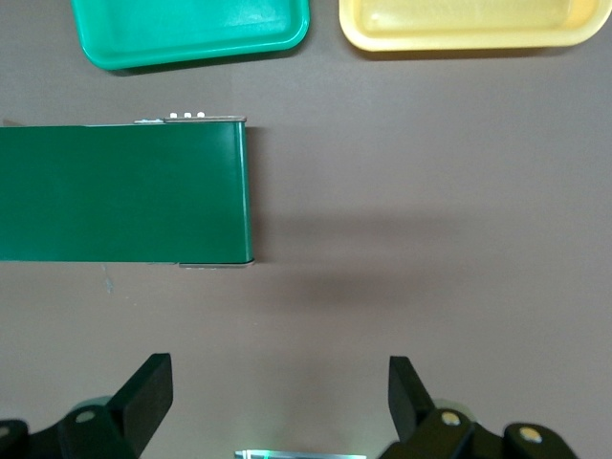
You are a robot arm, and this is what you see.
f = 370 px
Seen from the camera, the spot at pixel (82,38) lies at a depth of 0.401 metres.
In this image, the depth of the spot at pixel (199,111) is roughly 0.437 metres.
The distance separating the spot at pixel (7,287) and the spot at pixel (460,401) is roughly 0.653 metres.
The scene depth at the spot at pixel (99,77) is 0.435 metres.
In camera coordinates, the spot at pixel (7,287) has a depth of 0.514 metres.
Depth comparison of the spot at pixel (509,56) and the spot at pixel (460,401): the farther is the spot at pixel (460,401).
In this image, the depth of the spot at pixel (104,314) is roughly 0.514 metres.
A straight line from the spot at pixel (104,314) to the spot at pixel (509,56) would be 0.600 metres long.
